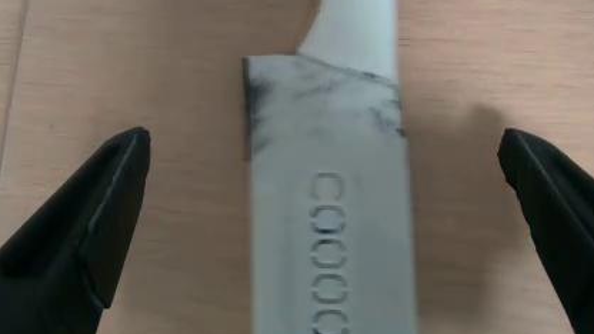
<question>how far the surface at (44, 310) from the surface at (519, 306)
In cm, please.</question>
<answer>Somewhere around 13.5 centimeters.</answer>
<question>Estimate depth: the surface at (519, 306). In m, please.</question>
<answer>The surface at (519, 306) sits about 0.149 meters away.</answer>
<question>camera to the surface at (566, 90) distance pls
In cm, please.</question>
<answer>15.5 centimeters, roughly.</answer>
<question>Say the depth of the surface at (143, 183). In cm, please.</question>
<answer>The depth is 12.2 centimeters.</answer>
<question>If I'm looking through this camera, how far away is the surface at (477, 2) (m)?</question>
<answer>0.160 meters from the camera.</answer>
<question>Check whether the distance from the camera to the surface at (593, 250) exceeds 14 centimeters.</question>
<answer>Nope</answer>
